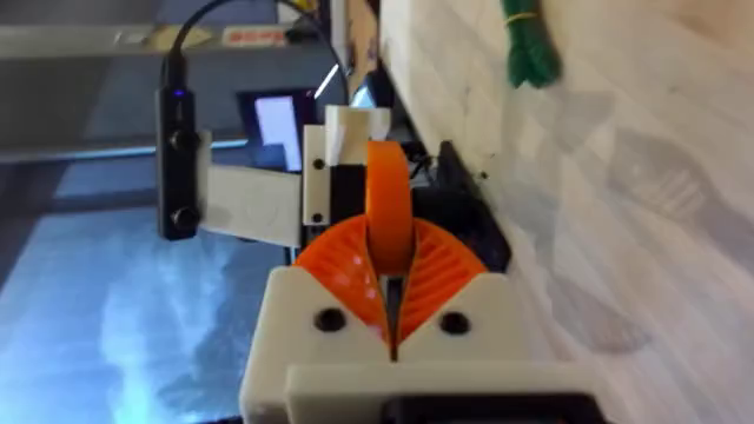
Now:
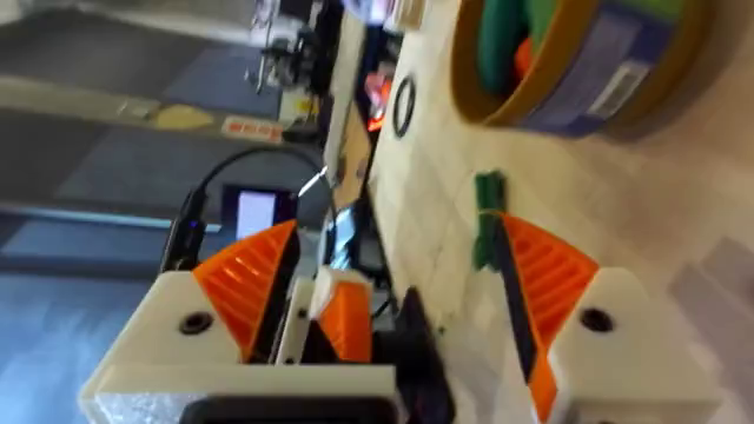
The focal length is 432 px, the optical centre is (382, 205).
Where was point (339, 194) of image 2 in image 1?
[354, 80]
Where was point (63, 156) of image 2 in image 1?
[76, 99]
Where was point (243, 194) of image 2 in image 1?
[259, 102]
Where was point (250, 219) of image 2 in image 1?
[273, 128]
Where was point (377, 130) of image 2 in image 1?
out of view
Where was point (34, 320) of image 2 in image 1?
[102, 257]
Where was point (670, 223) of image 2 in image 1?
out of view
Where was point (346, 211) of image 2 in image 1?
[364, 89]
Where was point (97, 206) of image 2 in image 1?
[124, 144]
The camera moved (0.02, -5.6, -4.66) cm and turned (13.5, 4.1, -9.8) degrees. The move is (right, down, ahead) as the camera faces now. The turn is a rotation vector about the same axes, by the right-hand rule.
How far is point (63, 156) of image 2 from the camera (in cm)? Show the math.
In image 1: (76, 99)
Lens distortion: small
Without the rotation = (76, 99) rotated by (-13.5, -4.1, 9.8) degrees = (57, 147)
Shift in y = 147 - 156 = -9 px, too small to triangulate
Estimated depth ~ 301.9 cm
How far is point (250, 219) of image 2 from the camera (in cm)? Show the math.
In image 1: (273, 128)
Lens distortion: small
Without the rotation = (273, 128) rotated by (-13.5, -4.1, 9.8) degrees = (248, 210)
Shift in y = 210 - 219 = -9 px, too small to triangulate
Estimated depth ~ 211.8 cm
